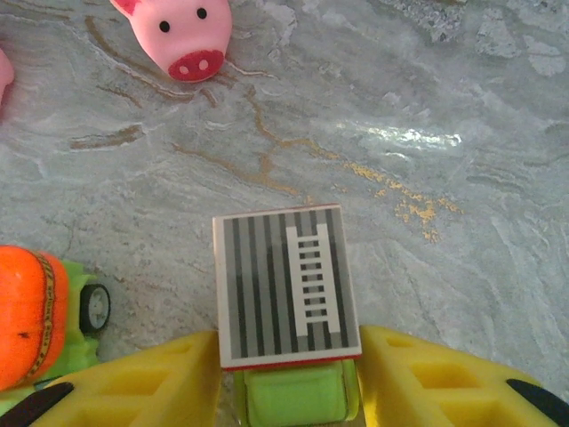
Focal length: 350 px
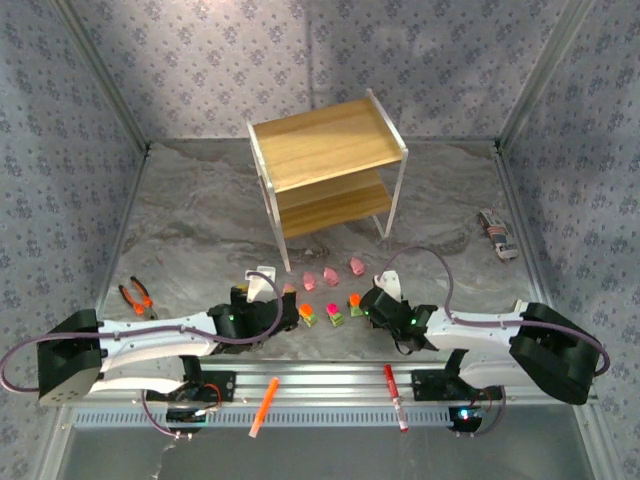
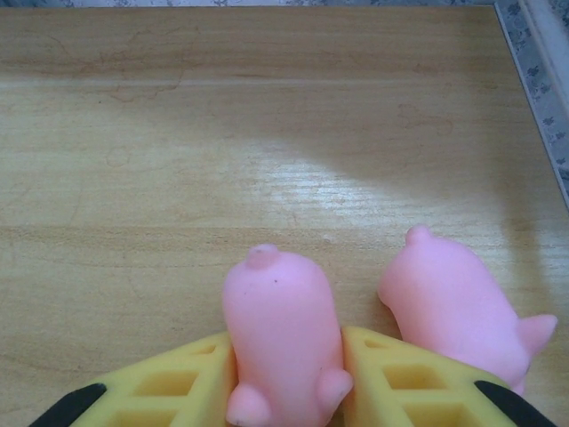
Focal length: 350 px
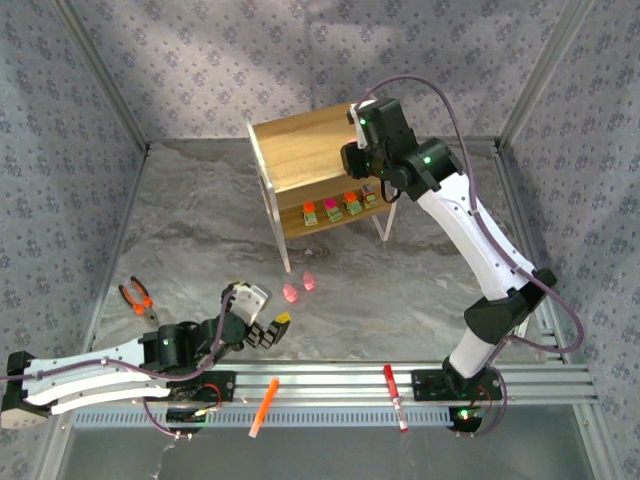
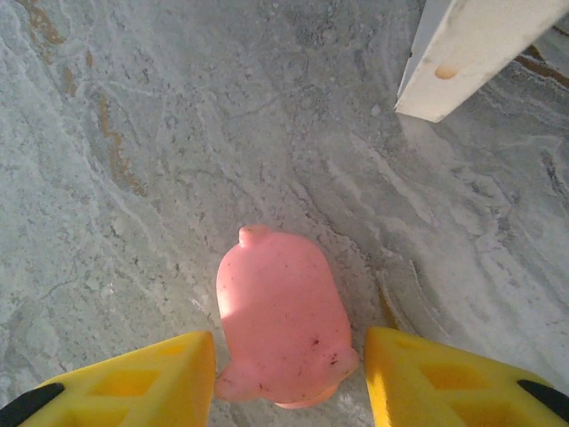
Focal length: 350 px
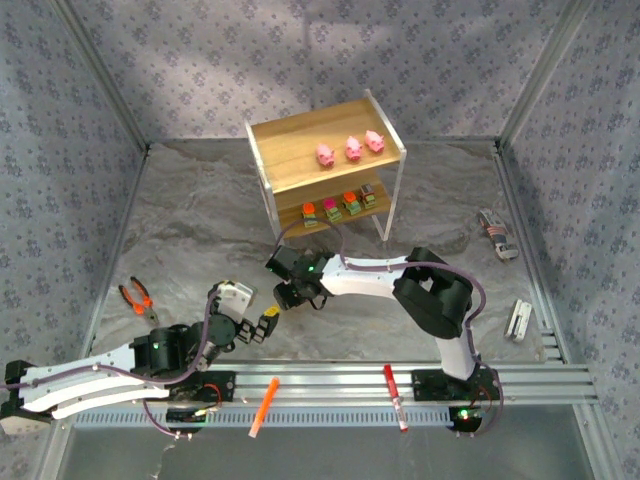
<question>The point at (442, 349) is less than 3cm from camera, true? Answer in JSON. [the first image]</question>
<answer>{"result": false}</answer>
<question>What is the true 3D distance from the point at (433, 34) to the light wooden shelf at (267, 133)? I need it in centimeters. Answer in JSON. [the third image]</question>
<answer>{"result_cm": 9.7}</answer>
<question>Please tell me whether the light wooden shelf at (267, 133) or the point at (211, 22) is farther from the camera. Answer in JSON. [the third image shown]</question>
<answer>{"result": "point at (211, 22)"}</answer>
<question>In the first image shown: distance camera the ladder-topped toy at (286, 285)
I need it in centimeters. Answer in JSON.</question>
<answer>{"result_cm": 6.5}</answer>
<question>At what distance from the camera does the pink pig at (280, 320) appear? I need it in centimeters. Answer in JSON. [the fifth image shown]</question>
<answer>{"result_cm": 7.9}</answer>
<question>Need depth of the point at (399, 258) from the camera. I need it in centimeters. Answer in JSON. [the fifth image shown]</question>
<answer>{"result_cm": 9.8}</answer>
